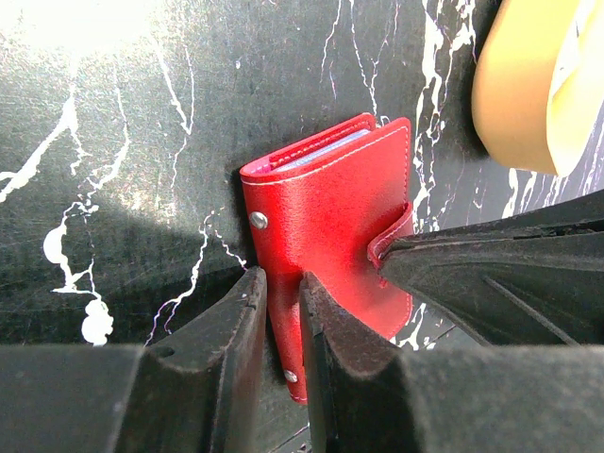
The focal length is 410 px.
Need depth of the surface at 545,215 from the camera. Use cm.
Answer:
It's roughly 14.2 cm from the lens.
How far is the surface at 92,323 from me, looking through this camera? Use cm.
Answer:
Somewhere near 11.2 cm.
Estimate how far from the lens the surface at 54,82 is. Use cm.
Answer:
Roughly 9.2 cm from the viewpoint.
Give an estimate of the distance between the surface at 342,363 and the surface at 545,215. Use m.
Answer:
The distance is about 0.111 m.
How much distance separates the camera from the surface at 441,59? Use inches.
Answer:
Somewhere near 8.1 in.
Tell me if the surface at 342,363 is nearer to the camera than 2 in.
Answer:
No.
